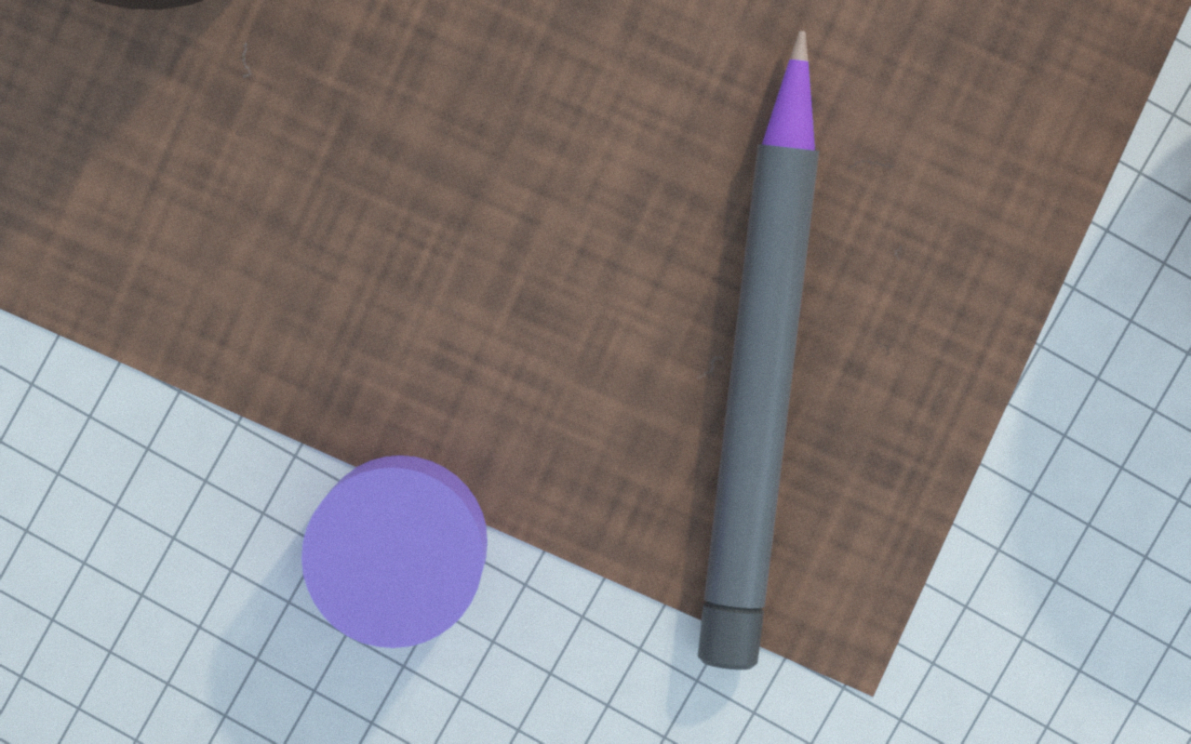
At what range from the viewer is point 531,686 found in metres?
0.531

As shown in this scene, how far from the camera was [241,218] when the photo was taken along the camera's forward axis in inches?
20.65

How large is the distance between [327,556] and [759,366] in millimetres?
81

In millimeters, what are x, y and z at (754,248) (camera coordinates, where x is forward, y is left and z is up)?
(516, -27, 21)

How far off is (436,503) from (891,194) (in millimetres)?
97

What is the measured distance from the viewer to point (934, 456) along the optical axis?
0.528m

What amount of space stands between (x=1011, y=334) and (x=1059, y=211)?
0.076 feet

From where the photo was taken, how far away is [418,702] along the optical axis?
20.90 inches

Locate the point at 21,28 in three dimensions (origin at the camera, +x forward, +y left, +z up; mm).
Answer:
(522, 100, 60)

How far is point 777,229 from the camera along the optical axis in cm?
51.4

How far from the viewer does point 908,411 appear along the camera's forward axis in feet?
1.729

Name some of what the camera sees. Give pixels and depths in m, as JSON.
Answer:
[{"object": "pen", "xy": [761, 377], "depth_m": 0.516}]

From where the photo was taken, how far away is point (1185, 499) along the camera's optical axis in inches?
20.81

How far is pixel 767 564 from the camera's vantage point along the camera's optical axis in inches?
20.51
